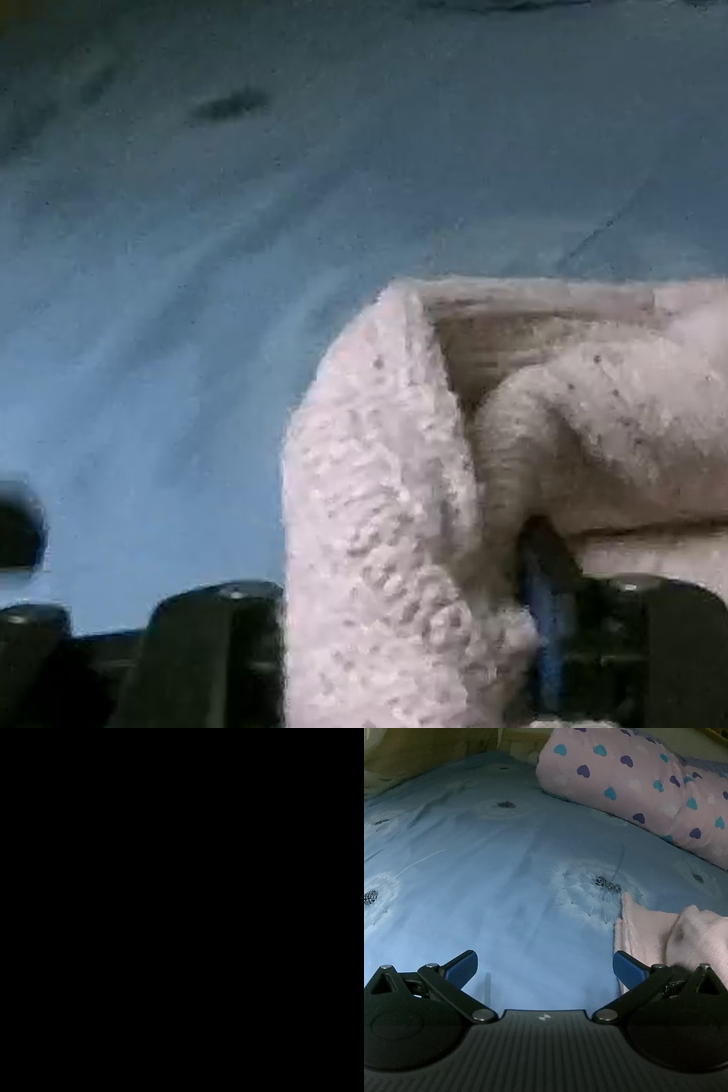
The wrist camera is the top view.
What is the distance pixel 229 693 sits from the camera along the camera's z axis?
0.276 feet

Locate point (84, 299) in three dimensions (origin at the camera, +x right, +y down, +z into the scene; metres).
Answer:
(-0.138, -0.031, 0.475)

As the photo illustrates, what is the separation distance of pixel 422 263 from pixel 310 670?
32.9 centimetres

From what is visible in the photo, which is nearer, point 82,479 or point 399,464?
point 399,464

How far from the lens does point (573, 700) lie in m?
0.096

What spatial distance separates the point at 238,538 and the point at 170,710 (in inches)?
8.79

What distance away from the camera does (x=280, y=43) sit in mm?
824

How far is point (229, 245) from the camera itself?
1.592 feet

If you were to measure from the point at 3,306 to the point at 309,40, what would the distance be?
0.429 meters

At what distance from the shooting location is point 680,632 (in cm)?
8.8

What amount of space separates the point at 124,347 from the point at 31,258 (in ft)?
0.510

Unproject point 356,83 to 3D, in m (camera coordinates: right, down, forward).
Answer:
(-0.006, -0.197, 0.677)

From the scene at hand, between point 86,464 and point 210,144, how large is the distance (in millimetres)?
327

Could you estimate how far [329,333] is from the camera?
1.271ft

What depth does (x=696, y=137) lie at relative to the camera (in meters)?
0.466

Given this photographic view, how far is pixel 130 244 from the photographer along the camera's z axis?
51.7 centimetres

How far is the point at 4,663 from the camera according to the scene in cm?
8.3

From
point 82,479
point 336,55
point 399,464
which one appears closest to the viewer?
point 399,464

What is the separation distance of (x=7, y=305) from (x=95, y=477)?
184 mm

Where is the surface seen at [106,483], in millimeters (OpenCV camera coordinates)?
(-91, 43, 341)

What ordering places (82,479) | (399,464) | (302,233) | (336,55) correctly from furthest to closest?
(336,55) > (302,233) > (82,479) > (399,464)

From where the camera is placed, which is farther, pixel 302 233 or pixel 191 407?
pixel 302 233

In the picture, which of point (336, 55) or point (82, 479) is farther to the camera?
point (336, 55)
